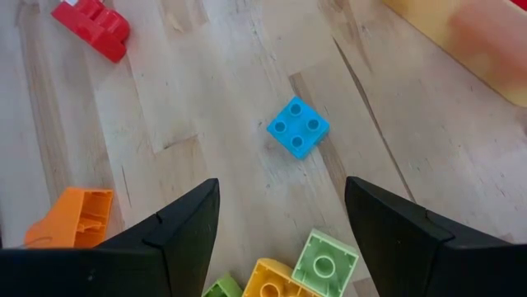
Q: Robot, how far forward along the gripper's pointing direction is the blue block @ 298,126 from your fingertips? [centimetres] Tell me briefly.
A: About 8.2 centimeters.
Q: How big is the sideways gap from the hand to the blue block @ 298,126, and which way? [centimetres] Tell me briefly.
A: I'd say 1.4 centimeters to the right.
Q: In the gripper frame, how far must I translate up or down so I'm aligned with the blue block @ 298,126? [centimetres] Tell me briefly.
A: You need 0.4 centimeters up.
